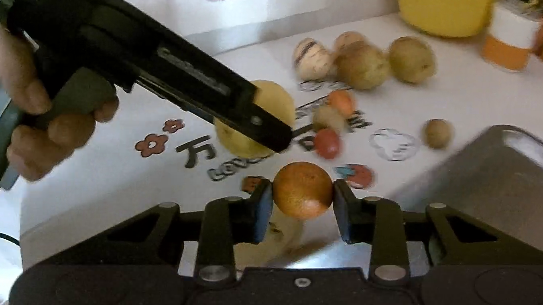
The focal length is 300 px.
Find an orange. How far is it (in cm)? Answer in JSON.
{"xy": [302, 188], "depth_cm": 13.2}
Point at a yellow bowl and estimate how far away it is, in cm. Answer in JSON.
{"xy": [438, 11], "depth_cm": 41.0}
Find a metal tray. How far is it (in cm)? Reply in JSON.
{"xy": [507, 179], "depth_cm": 21.4}
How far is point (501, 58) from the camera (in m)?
0.377
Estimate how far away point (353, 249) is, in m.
0.171
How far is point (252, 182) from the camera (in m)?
0.219
